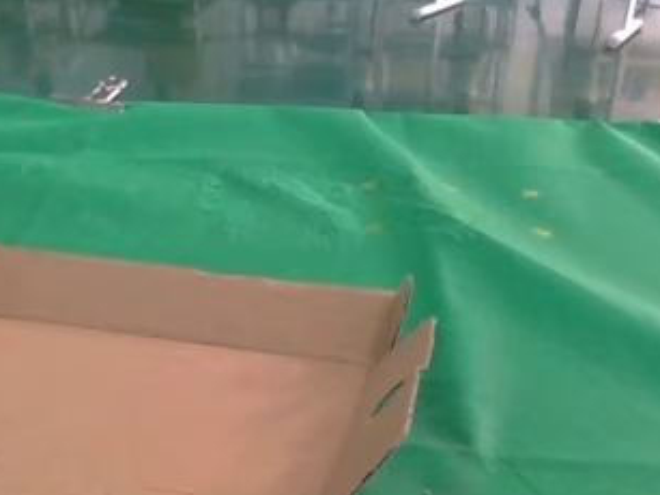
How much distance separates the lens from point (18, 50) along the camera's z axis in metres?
3.235

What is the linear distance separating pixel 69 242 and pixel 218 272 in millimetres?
102

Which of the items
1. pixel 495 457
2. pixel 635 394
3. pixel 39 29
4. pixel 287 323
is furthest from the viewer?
pixel 39 29

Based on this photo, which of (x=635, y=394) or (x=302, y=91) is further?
(x=302, y=91)

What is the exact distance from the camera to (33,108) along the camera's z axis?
0.719 m

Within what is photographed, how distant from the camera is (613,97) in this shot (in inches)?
113.30

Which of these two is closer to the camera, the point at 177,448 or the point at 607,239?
the point at 177,448

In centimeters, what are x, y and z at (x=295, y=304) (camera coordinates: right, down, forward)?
(-1.8, 2.9, 42.9)

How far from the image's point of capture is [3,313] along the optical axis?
44.3 centimetres

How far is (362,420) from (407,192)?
26.5 cm

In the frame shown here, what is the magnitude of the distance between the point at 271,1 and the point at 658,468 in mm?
3623

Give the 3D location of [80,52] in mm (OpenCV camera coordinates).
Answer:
(-948, -735, 3219)

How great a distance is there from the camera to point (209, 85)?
2.936m

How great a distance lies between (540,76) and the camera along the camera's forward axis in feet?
9.928

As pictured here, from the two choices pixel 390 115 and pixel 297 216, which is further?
pixel 390 115

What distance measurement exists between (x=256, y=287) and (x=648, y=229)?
0.257m

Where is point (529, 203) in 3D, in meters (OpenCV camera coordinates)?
(0.131, -0.028, 0.564)

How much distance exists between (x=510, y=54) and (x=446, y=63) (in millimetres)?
273

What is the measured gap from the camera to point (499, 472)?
1.131 feet

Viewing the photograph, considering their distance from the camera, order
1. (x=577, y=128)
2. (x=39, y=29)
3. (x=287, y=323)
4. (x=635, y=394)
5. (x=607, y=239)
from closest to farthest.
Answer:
(x=635, y=394) < (x=287, y=323) < (x=607, y=239) < (x=577, y=128) < (x=39, y=29)

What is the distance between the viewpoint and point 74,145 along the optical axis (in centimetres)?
64.8

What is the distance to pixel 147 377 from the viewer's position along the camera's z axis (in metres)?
0.384

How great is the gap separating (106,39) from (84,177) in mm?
2931
